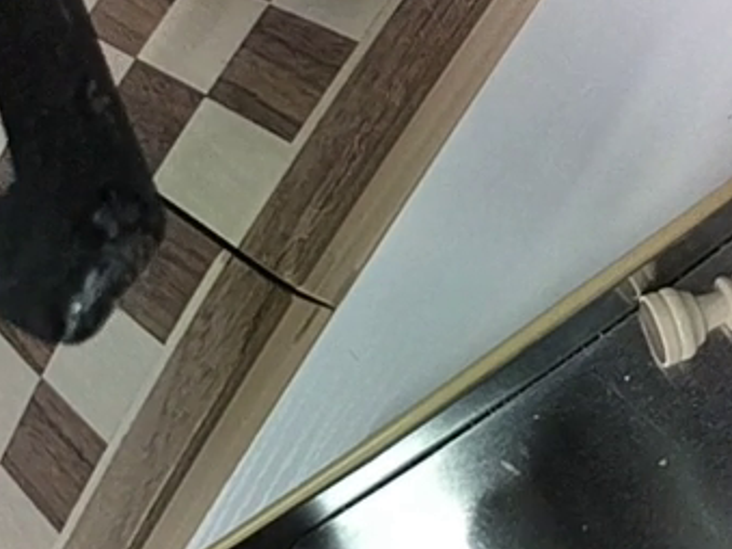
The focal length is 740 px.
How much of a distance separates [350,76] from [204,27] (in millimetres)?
49

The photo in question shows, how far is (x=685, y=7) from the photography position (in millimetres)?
173

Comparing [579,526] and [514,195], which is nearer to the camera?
[579,526]

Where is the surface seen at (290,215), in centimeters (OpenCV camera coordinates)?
(-1.7, -1.4, 16.9)

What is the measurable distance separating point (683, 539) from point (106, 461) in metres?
0.139

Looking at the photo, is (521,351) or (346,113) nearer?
(521,351)

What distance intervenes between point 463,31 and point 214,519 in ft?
0.456

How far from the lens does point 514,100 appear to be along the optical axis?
183mm

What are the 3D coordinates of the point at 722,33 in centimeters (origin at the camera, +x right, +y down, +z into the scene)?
(9.0, -6.2, 16.8)

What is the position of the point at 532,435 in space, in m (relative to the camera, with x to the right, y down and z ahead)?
(0.038, 0.036, 0.163)

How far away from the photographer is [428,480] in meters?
0.170

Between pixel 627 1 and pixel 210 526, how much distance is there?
7.00 inches

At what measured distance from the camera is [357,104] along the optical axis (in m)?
0.169

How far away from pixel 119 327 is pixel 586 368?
0.374 ft

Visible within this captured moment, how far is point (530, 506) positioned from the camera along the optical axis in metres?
0.160

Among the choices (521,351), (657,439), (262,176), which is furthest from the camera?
(262,176)

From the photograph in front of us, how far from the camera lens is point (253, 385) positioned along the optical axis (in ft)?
0.569

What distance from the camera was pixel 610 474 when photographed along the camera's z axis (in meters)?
0.156

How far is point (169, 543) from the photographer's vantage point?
181 millimetres

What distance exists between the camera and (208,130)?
18.3 centimetres

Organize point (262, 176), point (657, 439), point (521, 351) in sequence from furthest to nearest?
1. point (262, 176)
2. point (657, 439)
3. point (521, 351)

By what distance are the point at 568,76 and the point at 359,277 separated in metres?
0.074
